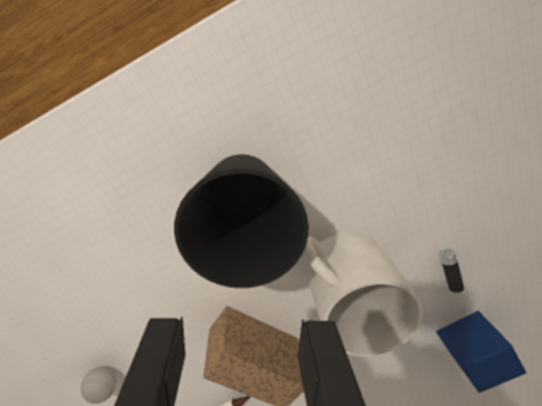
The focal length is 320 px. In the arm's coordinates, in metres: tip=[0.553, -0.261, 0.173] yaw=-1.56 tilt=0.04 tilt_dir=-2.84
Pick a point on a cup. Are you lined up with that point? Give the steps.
Cup: at (241, 224)
Where the gripper would land: (242, 181)
Gap right in the image ≈ 0.000 m
Gap up in the image ≈ -0.038 m
Image right, in the arm's axes = (cos(yaw), sin(yaw)) = (cos(-1.56), sin(-1.56)) = (0.011, -1.000)
Image up, in the arm's axes = (-sin(yaw), cos(yaw)) = (1.000, 0.011)
Move = gap right × image right + gap up × image up = 0.000 × (0.011, -1.000) + (-0.038) × (1.000, 0.011) = (-0.038, 0.000) m
Goal = tip + move = (0.553, -0.261) + (-0.038, 0.000) = (0.515, -0.261) m
Distance to move = √((-0.038)² + 0.000²) = 0.038 m
Lined up (within 0.02 m)? 0.038 ≥ 0.02, so no
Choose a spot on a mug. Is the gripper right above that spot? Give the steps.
Mug: at (364, 308)
Where the gripper would land: (242, 181)
Gap right in the image ≈ 0.127 m
Gap up in the image ≈ -0.126 m
Image right, in the arm's axes = (cos(yaw), sin(yaw)) = (cos(-1.56), sin(-1.56)) = (0.011, -1.000)
Image up, in the arm's axes = (-sin(yaw), cos(yaw)) = (1.000, 0.011)
Move = gap right × image right + gap up × image up = 0.127 × (0.011, -1.000) + (-0.126) × (1.000, 0.011) = (-0.125, -0.128) m
Goal = tip + move = (0.553, -0.261) + (-0.125, -0.128) = (0.428, -0.389) m
Distance to move = √((-0.125)² + (-0.128)²) = 0.179 m
Lined up (within 0.02 m)? 0.179 ≥ 0.02, so no
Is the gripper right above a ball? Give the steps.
Ball: at (98, 384)
Where the gripper would land: (242, 181)
Gap right in the image ≈ -0.164 m
Gap up in the image ≈ -0.239 m
Image right, in the arm's axes = (cos(yaw), sin(yaw)) = (cos(-1.56), sin(-1.56)) = (0.011, -1.000)
Image up, in the arm's axes = (-sin(yaw), cos(yaw)) = (1.000, 0.011)
Move = gap right × image right + gap up × image up = -0.164 × (0.011, -1.000) + (-0.239) × (1.000, 0.011) = (-0.241, 0.161) m
Goal = tip + move = (0.553, -0.261) + (-0.241, 0.161) = (0.312, -0.100) m
Distance to move = √((-0.241)² + 0.161²) = 0.290 m
Lined up (within 0.02 m)? 0.290 ≥ 0.02, so no
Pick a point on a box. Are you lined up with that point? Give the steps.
Box: at (253, 358)
Where the gripper would land: (242, 181)
Gap right in the image ≈ 0.014 m
Gap up in the image ≈ -0.163 m
Image right, in the arm's axes = (cos(yaw), sin(yaw)) = (cos(-1.56), sin(-1.56)) = (0.011, -1.000)
Image up, in the arm's axes = (-sin(yaw), cos(yaw)) = (1.000, 0.011)
Move = gap right × image right + gap up × image up = 0.014 × (0.011, -1.000) + (-0.163) × (1.000, 0.011) = (-0.163, -0.016) m
Goal = tip + move = (0.553, -0.261) + (-0.163, -0.016) = (0.390, -0.277) m
Distance to move = √((-0.163)² + (-0.016)²) = 0.164 m
Lined up (within 0.02 m)? 0.164 ≥ 0.02, so no
